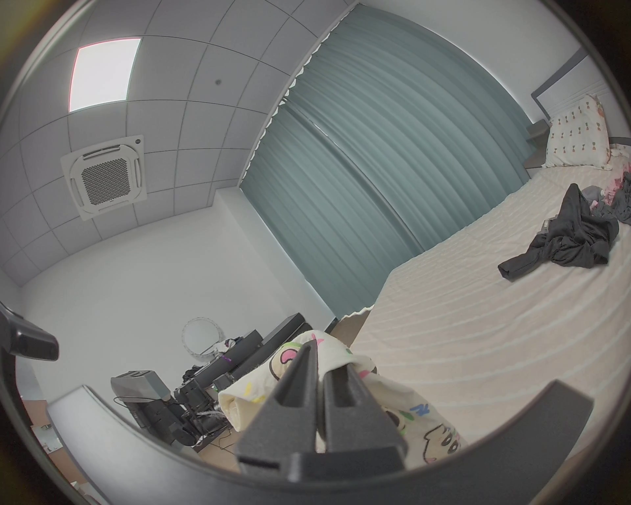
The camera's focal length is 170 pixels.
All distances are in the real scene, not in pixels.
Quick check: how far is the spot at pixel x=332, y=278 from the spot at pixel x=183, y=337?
6.8 ft
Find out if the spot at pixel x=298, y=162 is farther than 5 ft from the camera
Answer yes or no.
Yes
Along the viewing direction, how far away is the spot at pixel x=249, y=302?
7.7 ft
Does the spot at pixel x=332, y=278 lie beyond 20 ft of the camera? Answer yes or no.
No
